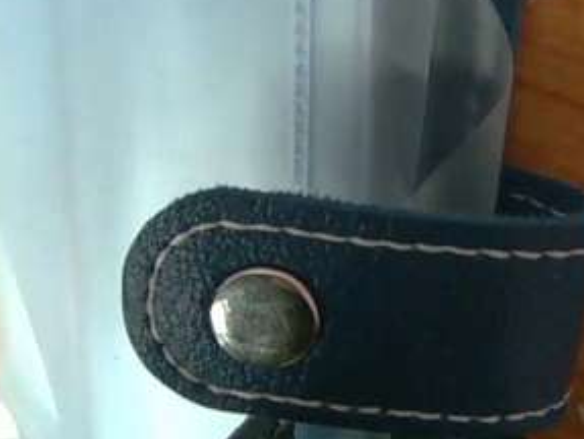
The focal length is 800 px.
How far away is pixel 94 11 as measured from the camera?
0.091 metres

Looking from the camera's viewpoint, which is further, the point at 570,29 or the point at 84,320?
the point at 84,320

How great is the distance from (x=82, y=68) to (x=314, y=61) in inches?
1.19

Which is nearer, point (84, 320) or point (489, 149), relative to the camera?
point (489, 149)

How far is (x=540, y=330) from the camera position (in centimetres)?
7.2

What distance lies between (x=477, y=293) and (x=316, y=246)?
1.5 cm

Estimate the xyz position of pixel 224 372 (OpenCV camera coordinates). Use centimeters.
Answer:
(-0.6, 1.4, 7.5)

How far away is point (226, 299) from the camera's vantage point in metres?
0.072

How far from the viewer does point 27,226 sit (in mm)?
107

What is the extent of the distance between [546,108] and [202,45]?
0.121 ft

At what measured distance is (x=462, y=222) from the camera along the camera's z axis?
0.068 metres

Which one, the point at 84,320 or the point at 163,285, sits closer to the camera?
the point at 163,285

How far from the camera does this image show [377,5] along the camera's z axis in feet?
0.251

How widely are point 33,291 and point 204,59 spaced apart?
0.044 metres

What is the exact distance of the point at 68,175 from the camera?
101 mm

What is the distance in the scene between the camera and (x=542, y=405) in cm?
7.4

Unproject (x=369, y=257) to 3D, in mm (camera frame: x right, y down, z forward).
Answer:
(7, 3, 70)

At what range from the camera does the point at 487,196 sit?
82 mm

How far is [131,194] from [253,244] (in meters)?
0.030

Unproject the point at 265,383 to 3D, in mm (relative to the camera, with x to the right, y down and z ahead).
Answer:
(-2, 15, 75)

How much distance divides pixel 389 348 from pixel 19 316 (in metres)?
0.062
